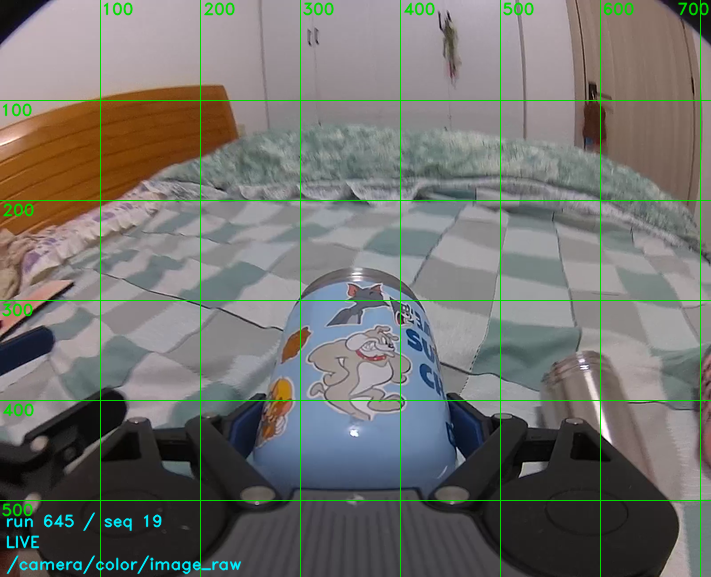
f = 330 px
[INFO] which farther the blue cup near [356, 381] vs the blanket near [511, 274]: The blanket
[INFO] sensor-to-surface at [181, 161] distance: 54.2 inches
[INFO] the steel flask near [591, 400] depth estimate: 6.1 inches
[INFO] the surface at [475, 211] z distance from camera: 24.1 inches
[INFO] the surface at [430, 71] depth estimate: 57.1 inches
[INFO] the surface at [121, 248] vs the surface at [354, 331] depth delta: 21.0 inches
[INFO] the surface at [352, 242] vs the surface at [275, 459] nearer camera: The surface at [275, 459]
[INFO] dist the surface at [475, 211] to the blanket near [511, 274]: 10.5 inches
